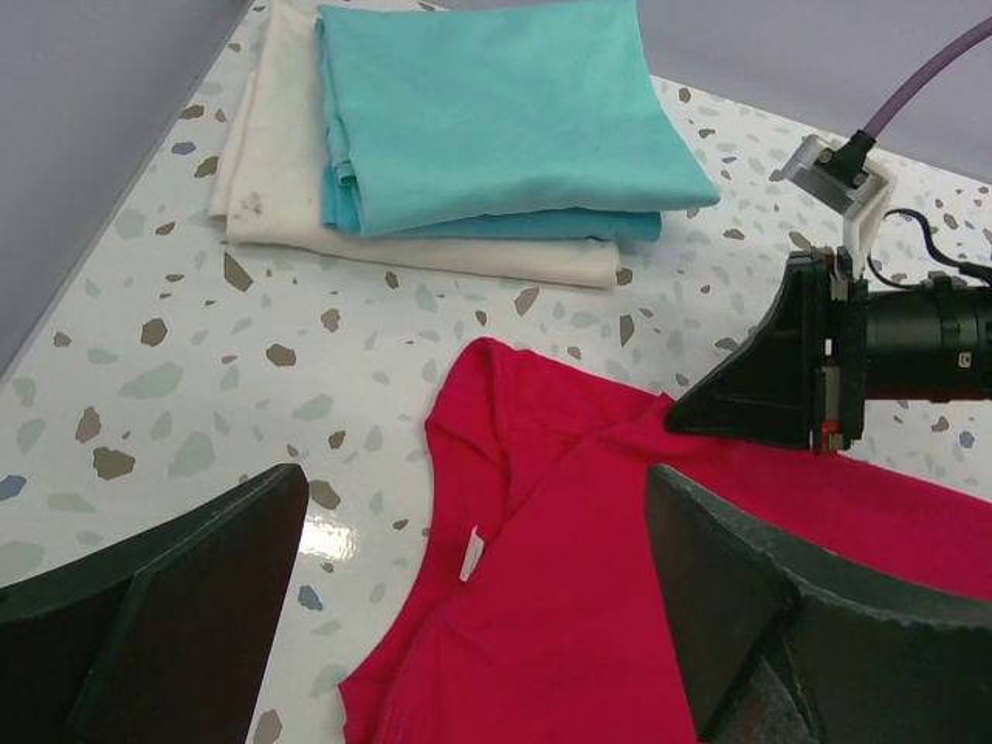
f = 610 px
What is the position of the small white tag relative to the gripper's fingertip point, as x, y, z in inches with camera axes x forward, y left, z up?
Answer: 7.3, 0.3, -2.7
